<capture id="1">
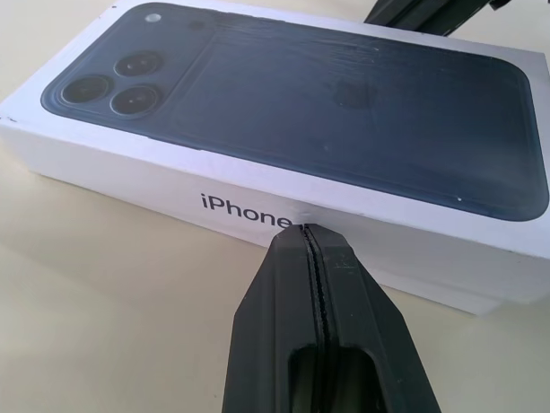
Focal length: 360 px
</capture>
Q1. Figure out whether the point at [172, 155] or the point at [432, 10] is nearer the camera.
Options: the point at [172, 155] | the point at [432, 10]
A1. the point at [172, 155]

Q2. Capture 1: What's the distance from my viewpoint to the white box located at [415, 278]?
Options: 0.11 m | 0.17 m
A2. 0.11 m

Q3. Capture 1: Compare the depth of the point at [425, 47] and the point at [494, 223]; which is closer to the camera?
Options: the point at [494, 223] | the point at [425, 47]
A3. the point at [494, 223]

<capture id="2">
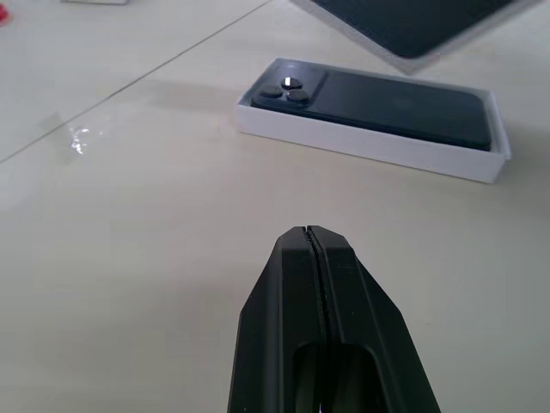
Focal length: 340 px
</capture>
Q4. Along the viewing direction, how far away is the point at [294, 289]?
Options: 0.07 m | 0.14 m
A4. 0.07 m

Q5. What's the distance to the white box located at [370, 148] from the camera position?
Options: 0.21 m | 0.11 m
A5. 0.21 m

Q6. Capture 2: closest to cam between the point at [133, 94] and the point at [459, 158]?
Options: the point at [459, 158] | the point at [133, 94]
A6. the point at [459, 158]

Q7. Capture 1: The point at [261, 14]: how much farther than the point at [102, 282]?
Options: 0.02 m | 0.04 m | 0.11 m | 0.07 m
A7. 0.02 m

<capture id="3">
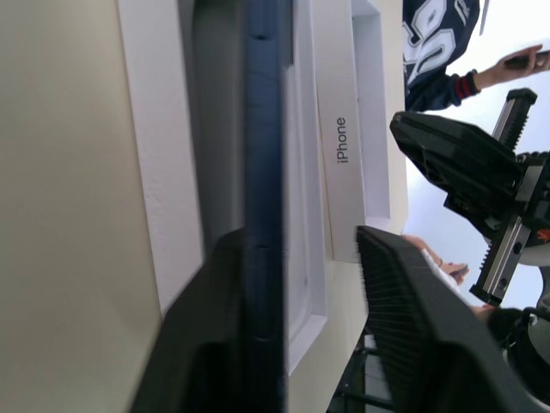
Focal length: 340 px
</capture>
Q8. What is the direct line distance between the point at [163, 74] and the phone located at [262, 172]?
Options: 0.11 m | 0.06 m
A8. 0.06 m

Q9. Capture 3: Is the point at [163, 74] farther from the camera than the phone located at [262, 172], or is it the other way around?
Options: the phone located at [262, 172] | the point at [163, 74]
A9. the point at [163, 74]

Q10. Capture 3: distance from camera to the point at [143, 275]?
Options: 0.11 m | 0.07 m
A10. 0.11 m

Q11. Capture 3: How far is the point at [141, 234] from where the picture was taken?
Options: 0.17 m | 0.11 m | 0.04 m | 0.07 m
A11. 0.11 m

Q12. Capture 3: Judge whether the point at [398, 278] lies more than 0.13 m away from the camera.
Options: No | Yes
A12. No

